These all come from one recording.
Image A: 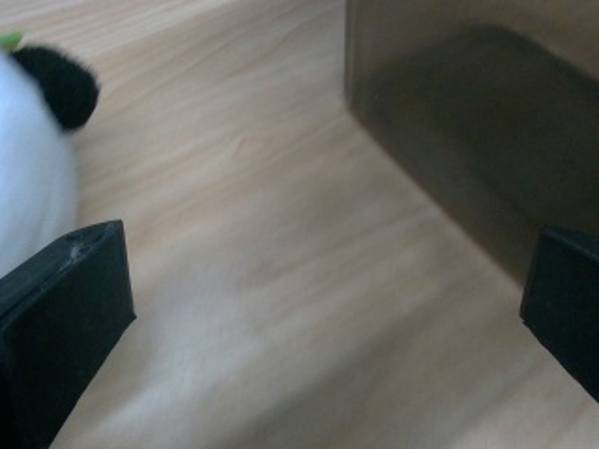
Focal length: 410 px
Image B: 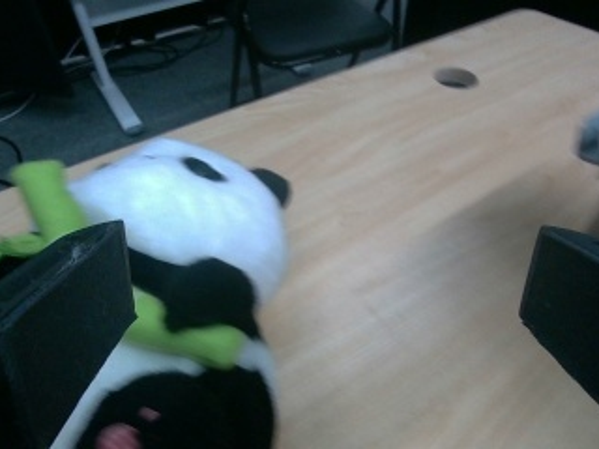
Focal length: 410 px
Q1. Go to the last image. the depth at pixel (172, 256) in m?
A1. I'd say 0.174 metres.

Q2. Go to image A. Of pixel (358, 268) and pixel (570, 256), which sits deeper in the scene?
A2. Pixel (358, 268), I'd say.

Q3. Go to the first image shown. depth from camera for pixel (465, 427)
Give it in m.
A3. That's 0.130 metres.

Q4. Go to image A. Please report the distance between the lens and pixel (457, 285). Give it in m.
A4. The depth is 0.155 metres.

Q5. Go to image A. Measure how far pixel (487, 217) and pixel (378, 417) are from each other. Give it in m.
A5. roughly 0.093 metres

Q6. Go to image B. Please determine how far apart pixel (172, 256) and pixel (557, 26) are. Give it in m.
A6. Somewhere around 0.636 metres.

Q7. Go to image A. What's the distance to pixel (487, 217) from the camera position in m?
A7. Pixel (487, 217) sits about 0.171 metres away.

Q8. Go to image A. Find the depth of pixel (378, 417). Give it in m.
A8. Around 0.131 metres.

